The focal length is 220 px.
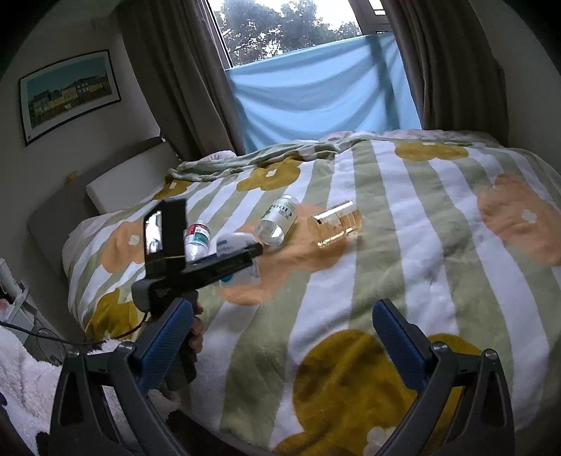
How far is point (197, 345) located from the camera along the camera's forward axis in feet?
0.720

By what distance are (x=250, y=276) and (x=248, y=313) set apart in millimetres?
55

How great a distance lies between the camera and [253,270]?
0.975 feet

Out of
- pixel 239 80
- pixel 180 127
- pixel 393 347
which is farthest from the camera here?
pixel 180 127

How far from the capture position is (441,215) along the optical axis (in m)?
0.311

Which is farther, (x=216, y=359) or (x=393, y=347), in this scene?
(x=216, y=359)

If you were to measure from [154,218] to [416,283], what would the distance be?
336mm

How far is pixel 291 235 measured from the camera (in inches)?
16.78

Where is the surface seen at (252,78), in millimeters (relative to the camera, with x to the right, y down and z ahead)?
(-162, -938, 1002)

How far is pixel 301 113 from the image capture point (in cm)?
108.4

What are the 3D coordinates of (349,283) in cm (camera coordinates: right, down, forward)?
(9.6, 6.2, 28.2)

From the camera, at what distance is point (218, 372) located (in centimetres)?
23.0

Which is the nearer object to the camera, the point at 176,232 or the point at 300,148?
the point at 176,232

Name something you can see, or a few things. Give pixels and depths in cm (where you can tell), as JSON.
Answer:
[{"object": "blue cloth", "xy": [323, 91], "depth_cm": 97.7}, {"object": "amber glass cup", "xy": [335, 223]}, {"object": "striped flower blanket", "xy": [403, 263], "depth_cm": 27.2}, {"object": "clear green-print bottle", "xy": [279, 219]}]

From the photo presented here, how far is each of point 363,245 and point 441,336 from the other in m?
0.197

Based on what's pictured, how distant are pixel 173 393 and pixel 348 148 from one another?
2.653ft

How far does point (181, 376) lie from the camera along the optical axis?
188 mm

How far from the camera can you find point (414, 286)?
0.772 ft
